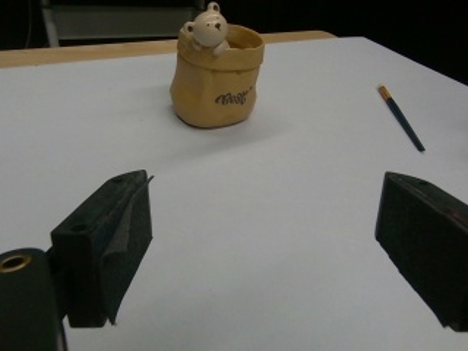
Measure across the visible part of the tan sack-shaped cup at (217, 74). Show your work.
Real size: about 7.5 cm
Edges: (176, 68), (257, 81)
Size in pixels = sqrt((257 - 176)^2 + (81 - 68)^2) = 82 px
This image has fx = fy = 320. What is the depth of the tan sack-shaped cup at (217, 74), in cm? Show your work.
Distance from the camera = focal length * real size / size in pixels = 320 * 7.5 / 82 = 29.3 cm
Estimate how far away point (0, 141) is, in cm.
25.0
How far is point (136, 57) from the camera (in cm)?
40.8
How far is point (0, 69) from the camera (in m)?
0.334
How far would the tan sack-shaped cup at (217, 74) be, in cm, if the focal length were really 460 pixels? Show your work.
Distance from the camera = focal length * real size / size in pixels = 460 * 7.5 / 82 = 42.1 cm
